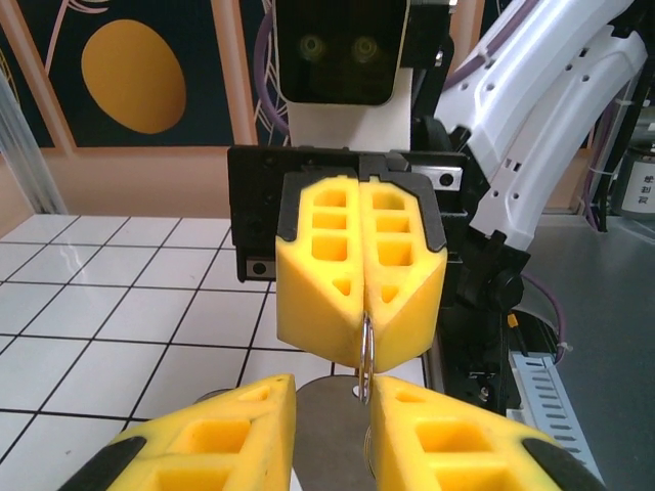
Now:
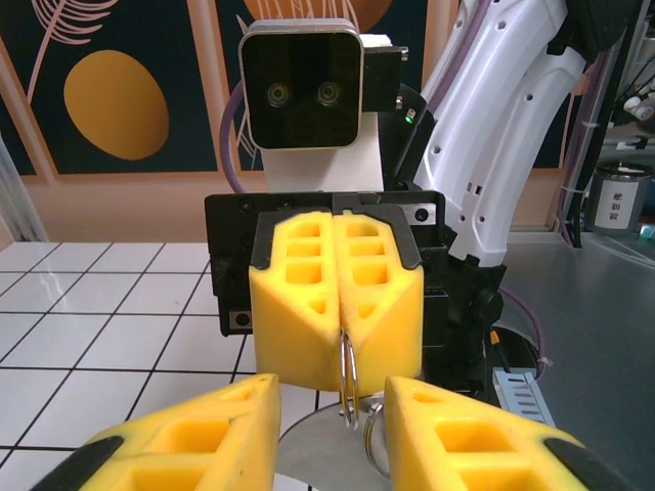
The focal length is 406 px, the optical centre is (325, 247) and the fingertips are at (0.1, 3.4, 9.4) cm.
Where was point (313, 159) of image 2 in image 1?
[342, 116]
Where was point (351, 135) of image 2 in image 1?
[384, 95]
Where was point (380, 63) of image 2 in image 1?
[423, 17]
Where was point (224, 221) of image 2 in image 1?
[246, 174]
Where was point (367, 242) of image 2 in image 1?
[393, 217]
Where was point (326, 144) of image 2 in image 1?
[357, 102]
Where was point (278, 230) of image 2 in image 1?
[304, 196]
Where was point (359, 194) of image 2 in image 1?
[387, 159]
